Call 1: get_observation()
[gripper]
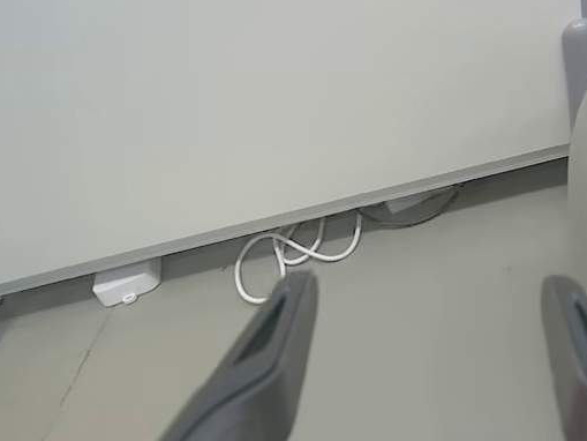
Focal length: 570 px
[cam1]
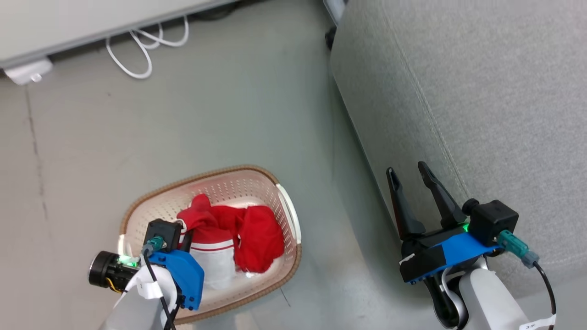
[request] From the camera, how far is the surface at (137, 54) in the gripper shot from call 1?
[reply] 70.9 cm
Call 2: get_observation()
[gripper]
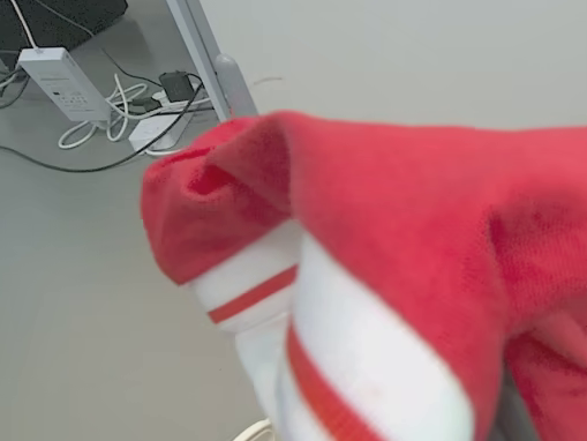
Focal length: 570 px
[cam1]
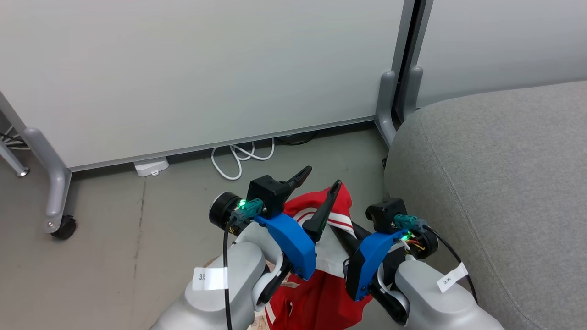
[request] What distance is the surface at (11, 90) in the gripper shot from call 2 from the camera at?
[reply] 185.2 cm
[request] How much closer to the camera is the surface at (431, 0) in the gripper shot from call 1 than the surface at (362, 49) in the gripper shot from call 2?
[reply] 14.8 cm
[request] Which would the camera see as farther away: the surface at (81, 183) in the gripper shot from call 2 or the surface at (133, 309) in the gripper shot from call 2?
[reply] The surface at (81, 183) in the gripper shot from call 2
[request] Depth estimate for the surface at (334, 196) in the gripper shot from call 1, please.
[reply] 79.5 cm
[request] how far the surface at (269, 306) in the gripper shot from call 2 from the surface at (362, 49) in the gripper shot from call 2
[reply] 71.2 cm
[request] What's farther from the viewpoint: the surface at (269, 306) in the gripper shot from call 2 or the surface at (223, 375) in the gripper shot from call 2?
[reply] The surface at (223, 375) in the gripper shot from call 2
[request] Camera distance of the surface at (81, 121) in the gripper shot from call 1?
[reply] 76.9 cm
